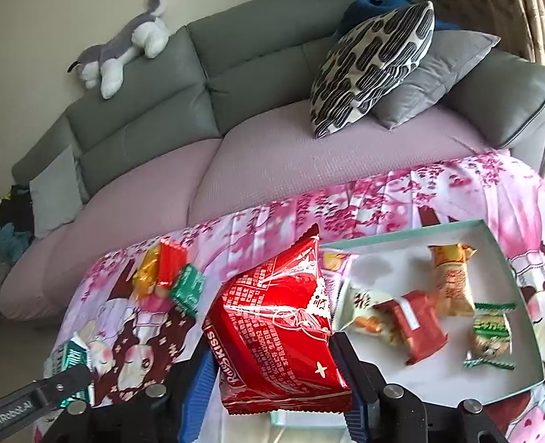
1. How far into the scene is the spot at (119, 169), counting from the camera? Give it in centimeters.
around 112.7 cm
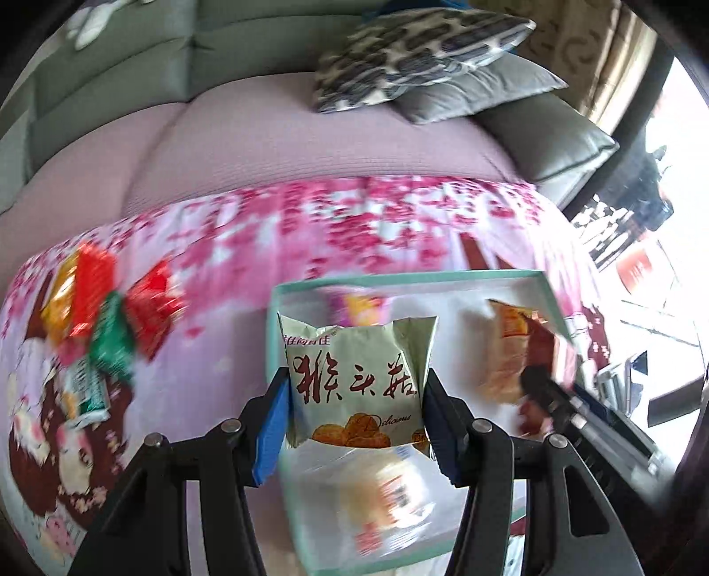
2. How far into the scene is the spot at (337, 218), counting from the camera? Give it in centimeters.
around 29.5 cm
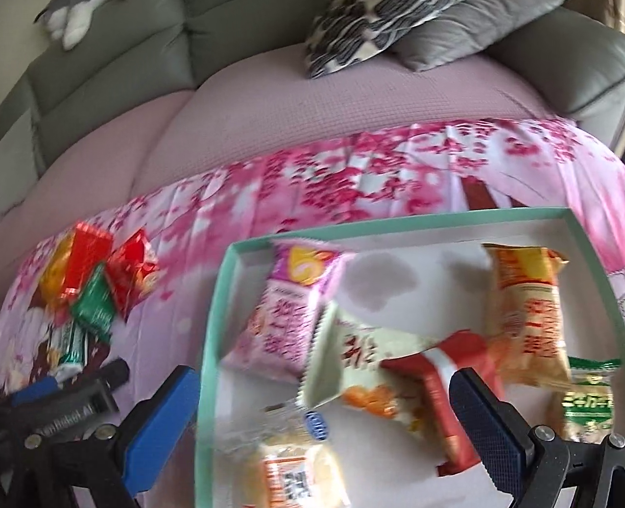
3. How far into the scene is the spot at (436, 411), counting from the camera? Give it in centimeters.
around 12.6 cm
